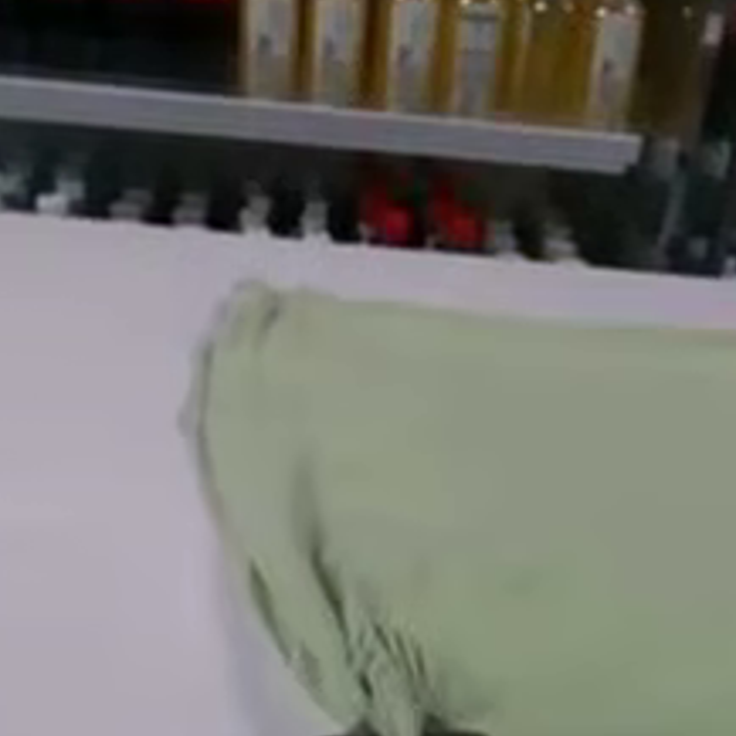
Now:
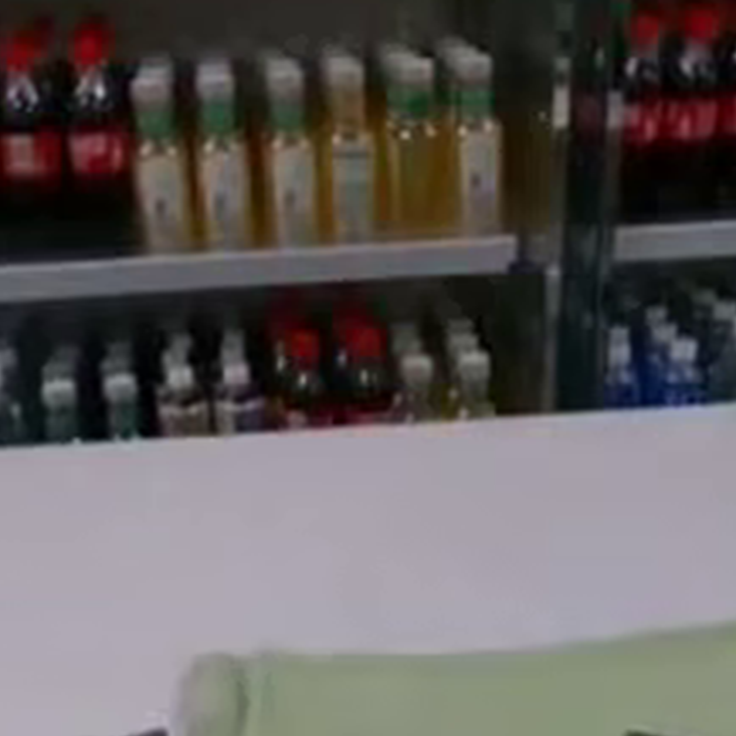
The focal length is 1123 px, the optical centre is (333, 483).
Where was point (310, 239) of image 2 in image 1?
[419, 105]
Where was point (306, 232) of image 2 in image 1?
[417, 97]
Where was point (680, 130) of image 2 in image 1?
out of view
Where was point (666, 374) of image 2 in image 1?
out of view
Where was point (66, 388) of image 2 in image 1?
hidden
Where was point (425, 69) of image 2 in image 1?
out of view
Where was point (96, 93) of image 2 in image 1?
out of view
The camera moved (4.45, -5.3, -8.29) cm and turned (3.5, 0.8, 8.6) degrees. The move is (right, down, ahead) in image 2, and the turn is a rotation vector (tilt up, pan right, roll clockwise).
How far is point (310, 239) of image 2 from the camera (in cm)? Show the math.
In image 1: (419, 105)
Lens distortion: small
Corrected for the turn = (419, 105) rotated by (-3.5, -0.8, -8.6) degrees = (351, 173)
Disparity in y = 173 - 239 = -66 px
Pixels from centre = 173 - 483 = -310 px
Depth = (focal length · move down - pixels from centre · move ahead) / disparity = (1123 · (-5.3) - (-310) · (-8.29)) / (-66) = (-5951.9 - 2569.9) / (-66) = -8521.8 / (-66) = 129.1 cm
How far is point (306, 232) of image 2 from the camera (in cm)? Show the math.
In image 1: (417, 97)
Lens distortion: small
Corrected for the turn = (417, 97) rotated by (-3.5, -0.8, -8.6) degrees = (347, 165)
Disparity in y = 165 - 232 = -67 px
Pixels from centre = 165 - 483 = -318 px
Depth = (focal length · move down - pixels from centre · move ahead) / disparity = (1123 · (-5.3) - (-318) · (-8.29)) / (-67) = (-5951.9 - 2636.22) / (-67) = -8588.12 / (-67) = 128.2 cm
